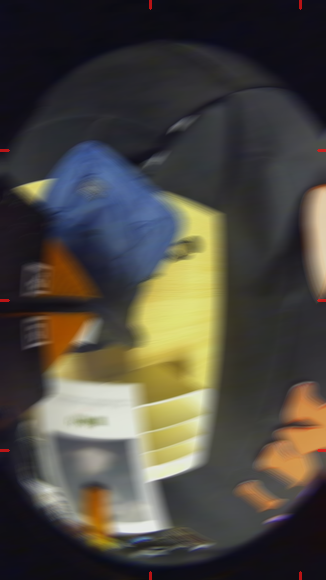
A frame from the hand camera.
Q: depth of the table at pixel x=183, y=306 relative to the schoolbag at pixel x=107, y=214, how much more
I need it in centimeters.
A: 25
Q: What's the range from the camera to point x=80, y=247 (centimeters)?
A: 27
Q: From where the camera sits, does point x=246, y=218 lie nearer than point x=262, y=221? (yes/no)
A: no
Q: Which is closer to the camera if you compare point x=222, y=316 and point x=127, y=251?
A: point x=127, y=251
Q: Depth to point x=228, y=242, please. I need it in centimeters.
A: 54
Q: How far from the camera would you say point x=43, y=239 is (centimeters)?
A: 6
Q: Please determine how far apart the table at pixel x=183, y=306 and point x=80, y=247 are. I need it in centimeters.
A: 38
